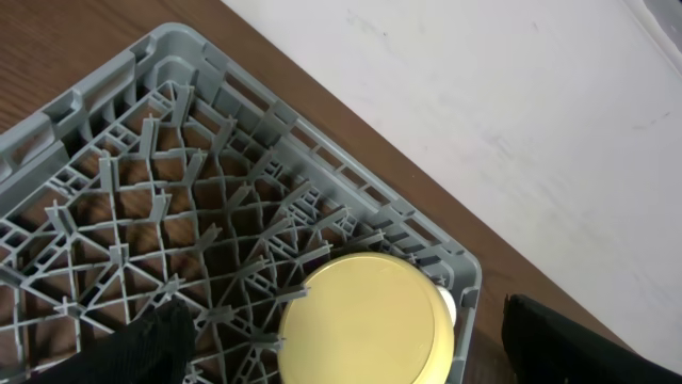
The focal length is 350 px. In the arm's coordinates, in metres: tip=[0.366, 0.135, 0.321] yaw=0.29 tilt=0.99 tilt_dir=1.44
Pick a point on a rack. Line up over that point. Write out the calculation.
Rack: at (160, 245)
Where the gripper would land: (173, 333)
Offset right in the picture ~ -0.029 m
Offset up in the picture ~ 0.086 m
Picture right, in the arm's axes = (cos(yaw), sin(yaw)) = (cos(0.29), sin(0.29)) = (0.958, 0.286)
Picture up, in the arm's axes = (-sin(yaw), cos(yaw)) = (-0.286, 0.958)
Move = offset right * picture right + offset up * picture up = -0.029 * (0.958, 0.286) + 0.086 * (-0.286, 0.958) = (-0.052, 0.074) m
New position = tip + move = (0.366, 0.135) + (-0.052, 0.074) = (0.314, 0.209) m
Length of the move = sqrt((-0.052)**2 + 0.074**2) = 0.090 m
Already lined up (within 0.02 m)? 0.090 >= 0.02, so no
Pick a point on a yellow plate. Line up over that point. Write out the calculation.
Yellow plate: at (362, 319)
Where the gripper would land: (173, 333)
Offset right in the picture ~ 0.157 m
Offset up in the picture ~ 0.016 m
Picture right, in the arm's axes = (cos(yaw), sin(yaw)) = (cos(0.29), sin(0.29)) = (0.958, 0.286)
Picture up, in the arm's axes = (-sin(yaw), cos(yaw)) = (-0.286, 0.958)
Move = offset right * picture right + offset up * picture up = 0.157 * (0.958, 0.286) + 0.016 * (-0.286, 0.958) = (0.146, 0.060) m
New position = tip + move = (0.366, 0.135) + (0.146, 0.060) = (0.512, 0.195) m
Length of the move = sqrt(0.146**2 + 0.060**2) = 0.158 m
Already lined up (within 0.02 m)? 0.158 >= 0.02, so no
